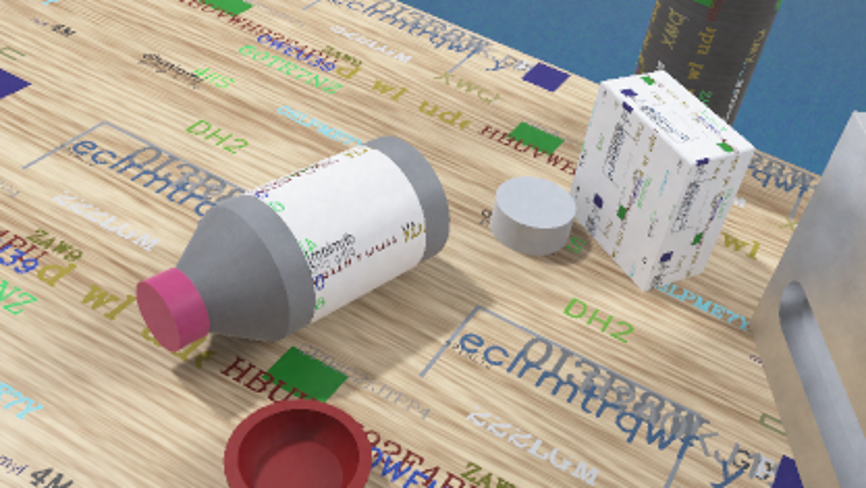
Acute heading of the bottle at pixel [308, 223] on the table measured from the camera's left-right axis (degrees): 44 deg
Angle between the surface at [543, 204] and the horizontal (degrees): 0 deg
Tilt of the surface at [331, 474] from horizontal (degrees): 2 deg
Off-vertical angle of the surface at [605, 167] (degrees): 0 deg
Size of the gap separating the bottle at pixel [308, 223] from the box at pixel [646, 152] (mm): 91 mm
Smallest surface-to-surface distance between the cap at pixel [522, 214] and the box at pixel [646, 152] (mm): 8 mm
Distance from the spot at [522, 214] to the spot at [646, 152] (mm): 70 mm
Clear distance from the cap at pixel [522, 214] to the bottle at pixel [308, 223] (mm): 44 mm
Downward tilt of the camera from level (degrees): 41 deg
